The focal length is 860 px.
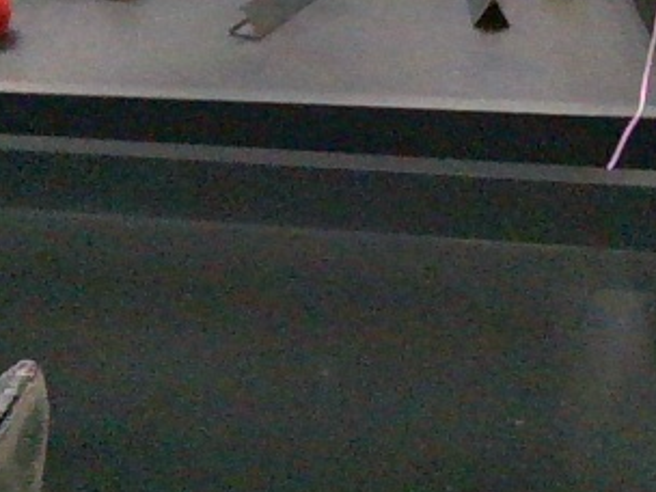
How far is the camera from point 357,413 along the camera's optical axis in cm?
63.3

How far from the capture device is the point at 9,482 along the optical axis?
0.291ft

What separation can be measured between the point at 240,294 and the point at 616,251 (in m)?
0.343

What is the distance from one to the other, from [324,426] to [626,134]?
0.422m

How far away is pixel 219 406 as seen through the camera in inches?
25.08

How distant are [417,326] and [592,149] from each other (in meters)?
0.289

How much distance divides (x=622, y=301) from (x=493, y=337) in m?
0.125

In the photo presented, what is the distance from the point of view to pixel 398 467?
1.947 feet

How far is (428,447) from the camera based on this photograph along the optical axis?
60.7 cm

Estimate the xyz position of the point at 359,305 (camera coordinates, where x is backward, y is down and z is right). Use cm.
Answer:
(-72.7, 4.9, 2.6)

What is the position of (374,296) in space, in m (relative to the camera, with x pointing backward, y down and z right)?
(-0.734, 0.042, 0.039)

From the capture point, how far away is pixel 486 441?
61.0cm

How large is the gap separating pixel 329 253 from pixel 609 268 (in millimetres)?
251

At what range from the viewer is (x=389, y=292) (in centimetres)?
73.9

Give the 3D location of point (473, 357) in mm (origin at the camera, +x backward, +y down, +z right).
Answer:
(-677, 86, 114)

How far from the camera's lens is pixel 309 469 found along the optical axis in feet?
1.943

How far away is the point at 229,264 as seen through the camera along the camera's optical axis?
0.770 m
